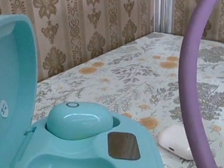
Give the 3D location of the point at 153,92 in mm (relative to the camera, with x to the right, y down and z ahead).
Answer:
(76, 15, 549)

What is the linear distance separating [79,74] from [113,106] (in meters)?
0.16

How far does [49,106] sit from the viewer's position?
509 mm

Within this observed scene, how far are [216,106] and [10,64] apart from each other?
1.505 feet

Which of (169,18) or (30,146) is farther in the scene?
(169,18)

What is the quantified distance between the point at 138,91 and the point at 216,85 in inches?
5.81

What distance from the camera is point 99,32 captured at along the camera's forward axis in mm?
740

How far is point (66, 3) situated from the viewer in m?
0.63

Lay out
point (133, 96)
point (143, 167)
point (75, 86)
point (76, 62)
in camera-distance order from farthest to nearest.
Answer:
1. point (76, 62)
2. point (75, 86)
3. point (133, 96)
4. point (143, 167)

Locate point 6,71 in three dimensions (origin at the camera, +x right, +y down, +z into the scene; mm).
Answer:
(-32, -4, 83)

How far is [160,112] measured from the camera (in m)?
0.48

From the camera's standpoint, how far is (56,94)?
21.67 inches

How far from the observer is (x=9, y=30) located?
0.08 meters

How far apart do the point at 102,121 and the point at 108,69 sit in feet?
1.86

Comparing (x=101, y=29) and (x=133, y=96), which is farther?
(x=101, y=29)

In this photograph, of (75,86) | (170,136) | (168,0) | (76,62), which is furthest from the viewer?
(168,0)

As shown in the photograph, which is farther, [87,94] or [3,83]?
[87,94]

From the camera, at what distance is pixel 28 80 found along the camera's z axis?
9.7 cm

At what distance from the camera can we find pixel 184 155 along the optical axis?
1.224ft

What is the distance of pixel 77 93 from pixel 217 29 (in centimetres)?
49.7

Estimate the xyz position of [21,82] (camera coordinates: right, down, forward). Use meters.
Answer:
(-0.031, -0.001, 0.095)

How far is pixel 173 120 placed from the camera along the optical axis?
459 millimetres

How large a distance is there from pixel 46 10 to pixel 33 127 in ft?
1.79
